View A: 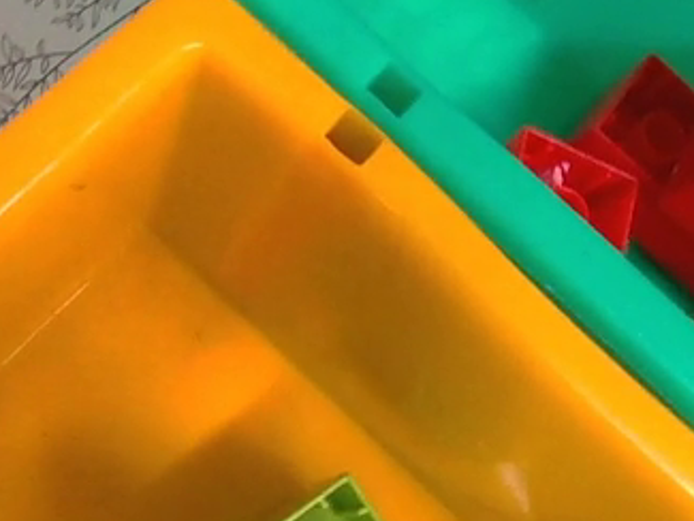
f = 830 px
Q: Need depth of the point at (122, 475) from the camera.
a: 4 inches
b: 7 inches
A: b
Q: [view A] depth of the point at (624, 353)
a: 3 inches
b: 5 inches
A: b
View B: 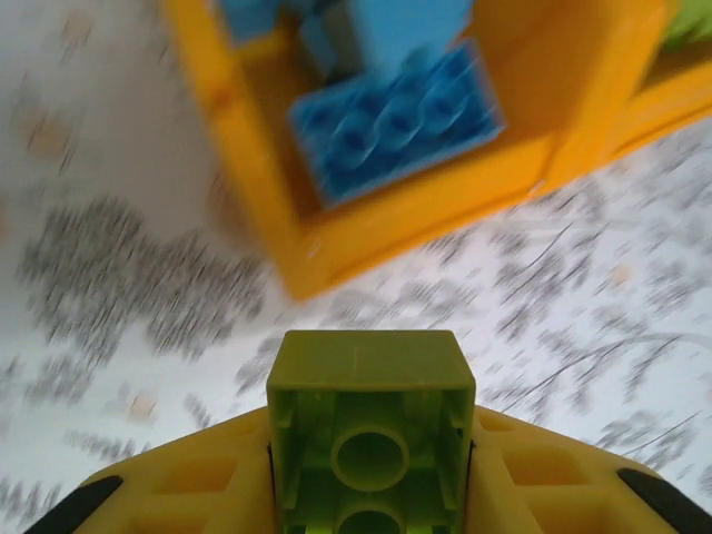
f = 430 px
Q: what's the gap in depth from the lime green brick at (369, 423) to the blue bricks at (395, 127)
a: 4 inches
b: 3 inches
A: b
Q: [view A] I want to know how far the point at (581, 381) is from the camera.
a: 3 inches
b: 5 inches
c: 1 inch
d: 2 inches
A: b
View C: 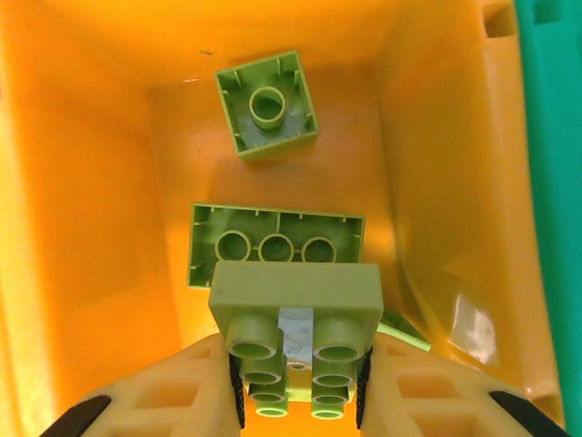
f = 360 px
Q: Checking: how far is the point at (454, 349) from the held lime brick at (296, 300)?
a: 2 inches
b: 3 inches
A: b
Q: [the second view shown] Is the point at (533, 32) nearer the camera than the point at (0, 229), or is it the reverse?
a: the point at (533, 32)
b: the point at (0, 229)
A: a
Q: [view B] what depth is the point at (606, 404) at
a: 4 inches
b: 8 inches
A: b
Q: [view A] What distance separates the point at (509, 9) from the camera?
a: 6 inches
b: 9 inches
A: b
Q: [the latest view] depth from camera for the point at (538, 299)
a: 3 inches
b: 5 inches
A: a
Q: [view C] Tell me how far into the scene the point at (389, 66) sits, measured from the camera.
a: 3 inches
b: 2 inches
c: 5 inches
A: c
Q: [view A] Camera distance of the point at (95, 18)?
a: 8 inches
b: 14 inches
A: a
